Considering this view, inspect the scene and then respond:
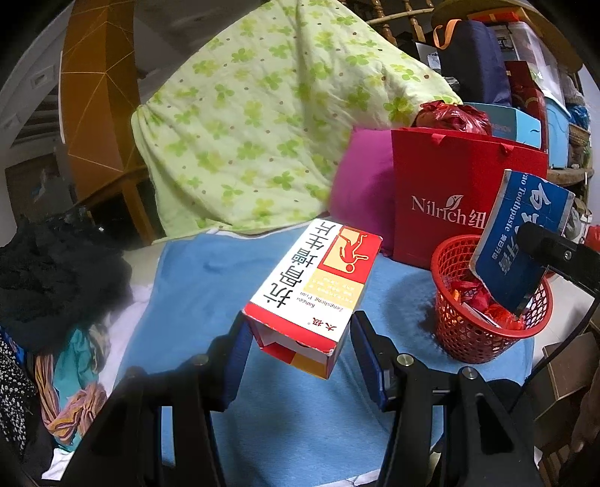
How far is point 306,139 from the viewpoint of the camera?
1.005 metres

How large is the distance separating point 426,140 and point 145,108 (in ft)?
4.306

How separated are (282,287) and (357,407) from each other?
28.3 centimetres

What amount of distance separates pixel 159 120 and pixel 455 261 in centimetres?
135.8

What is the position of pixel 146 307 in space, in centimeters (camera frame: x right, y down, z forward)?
(-49.9, 16.8, 62.5)

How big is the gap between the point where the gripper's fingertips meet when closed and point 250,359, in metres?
0.319

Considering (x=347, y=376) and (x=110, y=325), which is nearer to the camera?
(x=347, y=376)

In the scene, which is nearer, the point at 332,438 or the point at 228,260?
the point at 332,438

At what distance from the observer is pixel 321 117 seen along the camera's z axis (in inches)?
32.93

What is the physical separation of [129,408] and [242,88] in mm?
1233

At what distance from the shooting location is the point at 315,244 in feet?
0.416

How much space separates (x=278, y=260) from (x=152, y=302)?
0.437 metres

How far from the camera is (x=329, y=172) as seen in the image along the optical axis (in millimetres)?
1009

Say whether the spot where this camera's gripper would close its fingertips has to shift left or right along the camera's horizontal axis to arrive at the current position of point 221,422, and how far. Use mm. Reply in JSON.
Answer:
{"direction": "left", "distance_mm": 121}

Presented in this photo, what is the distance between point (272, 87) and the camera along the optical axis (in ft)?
2.942

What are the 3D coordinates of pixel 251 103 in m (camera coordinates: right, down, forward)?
(-0.224, -0.750, 0.922)

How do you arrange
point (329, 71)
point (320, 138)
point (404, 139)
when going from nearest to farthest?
point (404, 139), point (329, 71), point (320, 138)

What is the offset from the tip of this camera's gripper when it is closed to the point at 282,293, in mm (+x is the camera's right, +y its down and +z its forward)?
(-7, -17, -24)

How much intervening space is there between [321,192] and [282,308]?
3.244 feet

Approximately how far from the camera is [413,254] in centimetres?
50.4

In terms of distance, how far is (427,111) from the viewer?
468 millimetres

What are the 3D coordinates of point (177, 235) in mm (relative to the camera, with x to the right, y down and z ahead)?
(-625, -109, 1077)

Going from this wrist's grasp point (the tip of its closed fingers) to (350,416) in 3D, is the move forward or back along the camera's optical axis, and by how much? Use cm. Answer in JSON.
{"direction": "forward", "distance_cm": 13.4}

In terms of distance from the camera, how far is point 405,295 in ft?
1.484

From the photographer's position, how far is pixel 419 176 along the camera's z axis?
38.9 cm

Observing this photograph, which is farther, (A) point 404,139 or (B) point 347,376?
(A) point 404,139

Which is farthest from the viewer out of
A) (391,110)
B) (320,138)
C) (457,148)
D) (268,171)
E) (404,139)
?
(268,171)
